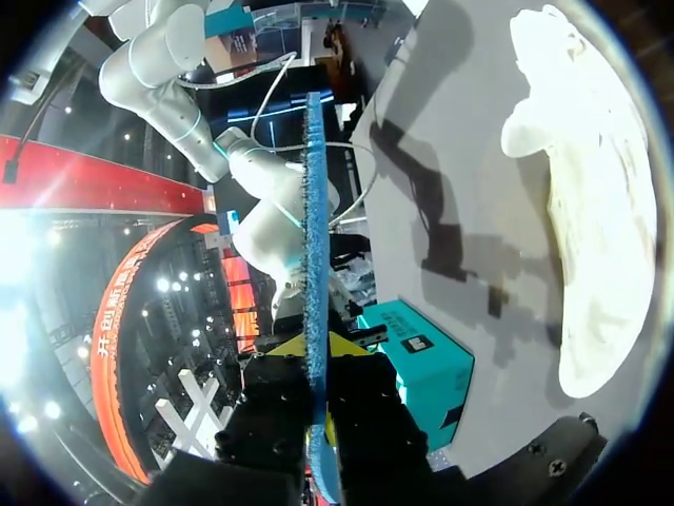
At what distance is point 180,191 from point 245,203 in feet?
13.76

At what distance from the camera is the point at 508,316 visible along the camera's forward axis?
0.22 meters

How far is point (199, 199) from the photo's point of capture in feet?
18.41

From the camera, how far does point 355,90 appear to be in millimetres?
2450

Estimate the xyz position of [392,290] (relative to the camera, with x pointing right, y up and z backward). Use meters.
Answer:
(0.214, -0.132, -0.722)

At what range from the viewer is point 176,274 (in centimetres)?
498.2

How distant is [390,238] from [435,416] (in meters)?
0.51

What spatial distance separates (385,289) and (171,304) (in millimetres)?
5882

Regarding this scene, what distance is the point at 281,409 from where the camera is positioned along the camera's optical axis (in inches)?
2.43

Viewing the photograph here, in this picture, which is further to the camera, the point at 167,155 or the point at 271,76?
the point at 167,155

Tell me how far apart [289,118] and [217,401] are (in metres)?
7.54

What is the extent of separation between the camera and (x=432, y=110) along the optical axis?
0.30 meters

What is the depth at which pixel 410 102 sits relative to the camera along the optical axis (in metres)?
0.36

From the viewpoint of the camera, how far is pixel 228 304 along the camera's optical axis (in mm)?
6546

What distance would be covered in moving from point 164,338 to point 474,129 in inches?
242.98

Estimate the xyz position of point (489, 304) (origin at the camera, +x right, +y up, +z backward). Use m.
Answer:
(0.241, -0.080, -0.265)

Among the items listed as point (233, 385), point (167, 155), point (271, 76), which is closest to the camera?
point (271, 76)

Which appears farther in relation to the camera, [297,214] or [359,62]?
[359,62]

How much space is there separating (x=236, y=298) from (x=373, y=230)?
22.028 ft

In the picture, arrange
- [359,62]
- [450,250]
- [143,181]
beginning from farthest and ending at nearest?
[143,181], [359,62], [450,250]

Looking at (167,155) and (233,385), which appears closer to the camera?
(167,155)

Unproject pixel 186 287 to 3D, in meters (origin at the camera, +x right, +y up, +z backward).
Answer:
(-4.036, -1.027, -5.385)

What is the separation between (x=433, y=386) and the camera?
0.29 m
